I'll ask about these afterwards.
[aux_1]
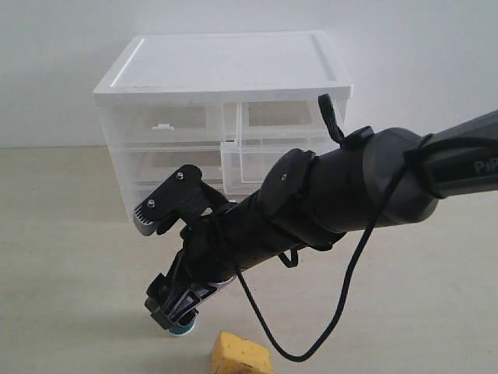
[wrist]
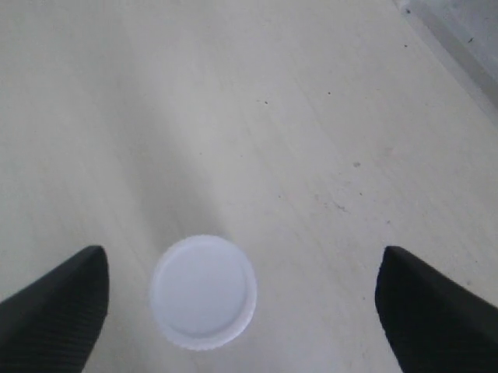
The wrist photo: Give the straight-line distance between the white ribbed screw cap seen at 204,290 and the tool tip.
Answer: 16mm
